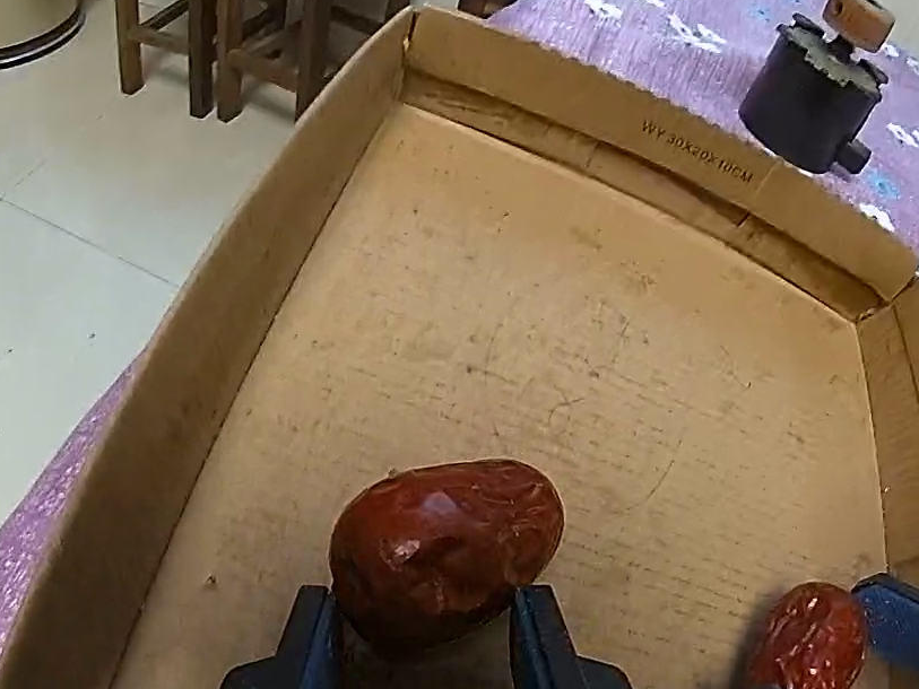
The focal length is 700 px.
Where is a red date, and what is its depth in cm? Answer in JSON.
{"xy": [444, 551], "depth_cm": 11.0}
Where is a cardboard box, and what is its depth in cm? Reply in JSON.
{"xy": [696, 167], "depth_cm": 20.4}
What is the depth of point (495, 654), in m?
0.13
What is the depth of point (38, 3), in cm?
127.2
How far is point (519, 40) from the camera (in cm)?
18.5
